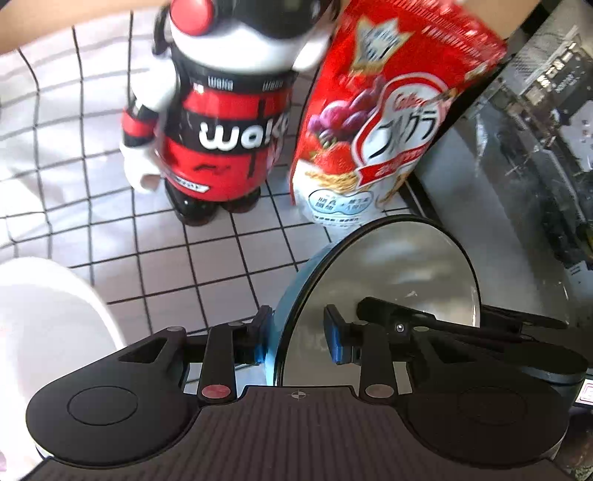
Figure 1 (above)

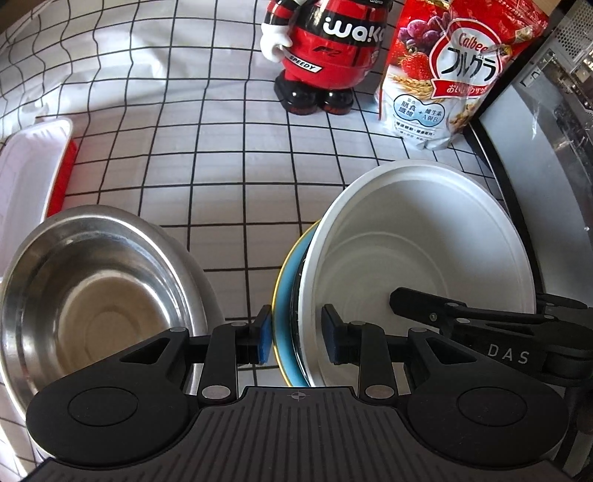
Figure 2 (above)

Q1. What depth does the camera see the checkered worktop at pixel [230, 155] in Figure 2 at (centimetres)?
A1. ~25.2 cm.

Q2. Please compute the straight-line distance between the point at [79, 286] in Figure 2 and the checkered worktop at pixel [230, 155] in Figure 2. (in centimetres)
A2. ~18.1 cm.

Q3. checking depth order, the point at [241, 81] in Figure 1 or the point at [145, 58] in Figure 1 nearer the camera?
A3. The point at [241, 81] in Figure 1.

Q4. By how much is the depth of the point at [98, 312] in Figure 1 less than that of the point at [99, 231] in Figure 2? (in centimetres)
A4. 2.9 cm.

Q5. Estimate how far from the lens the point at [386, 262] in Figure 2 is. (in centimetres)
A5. ~16.8 cm.

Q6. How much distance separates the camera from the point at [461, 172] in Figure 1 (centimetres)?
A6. ~27.7 cm.

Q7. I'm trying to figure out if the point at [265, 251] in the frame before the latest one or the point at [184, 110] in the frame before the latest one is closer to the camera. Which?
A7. The point at [184, 110] in the frame before the latest one.

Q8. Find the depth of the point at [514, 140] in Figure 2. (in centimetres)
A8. ~26.7 cm.

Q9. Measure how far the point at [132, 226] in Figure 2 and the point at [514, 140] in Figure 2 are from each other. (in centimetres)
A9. ~43.2 cm.

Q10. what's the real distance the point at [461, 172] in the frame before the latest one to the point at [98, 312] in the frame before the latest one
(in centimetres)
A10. ~36.3 cm.

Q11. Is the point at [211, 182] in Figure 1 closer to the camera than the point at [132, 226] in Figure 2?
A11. No.

